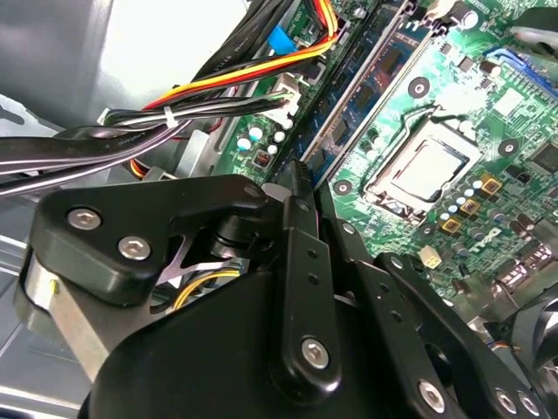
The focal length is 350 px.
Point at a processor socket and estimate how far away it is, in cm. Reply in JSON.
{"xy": [431, 159], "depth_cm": 21.3}
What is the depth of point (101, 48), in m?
0.20
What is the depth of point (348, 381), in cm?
7.1
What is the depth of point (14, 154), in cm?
11.0
